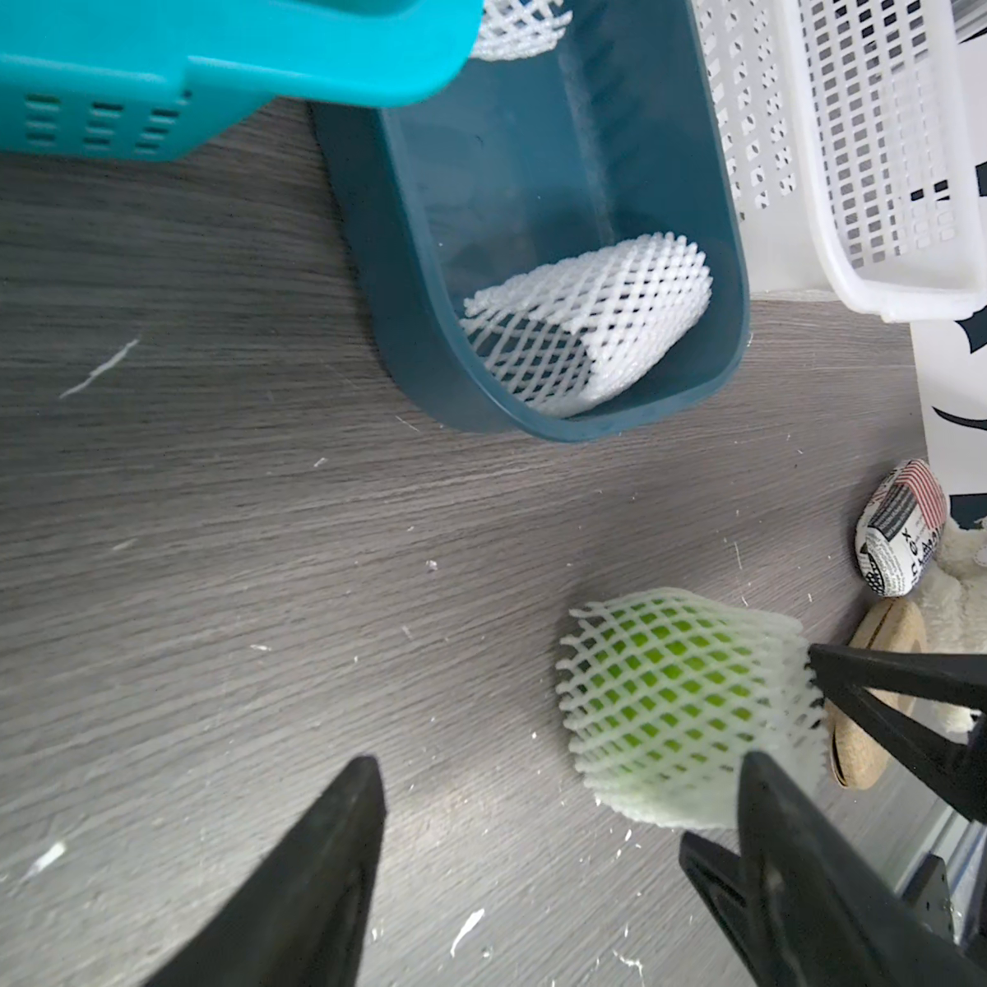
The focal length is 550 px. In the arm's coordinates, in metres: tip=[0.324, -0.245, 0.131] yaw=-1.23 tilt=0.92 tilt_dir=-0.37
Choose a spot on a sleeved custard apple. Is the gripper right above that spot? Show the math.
Sleeved custard apple: at (678, 692)
Spot straight below the gripper: (327, 691)
Gap right in the picture ≈ 0.113 m
Gap up in the picture ≈ -0.006 m
Picture right, in the arm's axes = (cos(yaw), sin(yaw)) = (cos(-1.23), sin(-1.23)) = (0.334, -0.942)
Picture up, in the arm's axes = (-sin(yaw), cos(yaw)) = (0.942, 0.334)
Move = gap right * picture right + gap up * picture up = 0.113 * (0.334, -0.942) + (-0.006) * (0.942, 0.334) = (0.032, -0.108) m
Goal = tip + move = (0.324, -0.245) + (0.032, -0.108) = (0.356, -0.353) m
Distance to move = sqrt(0.032^2 + (-0.108)^2) = 0.113 m
Lined up (within 0.02 m)? 0.113 >= 0.02, so no
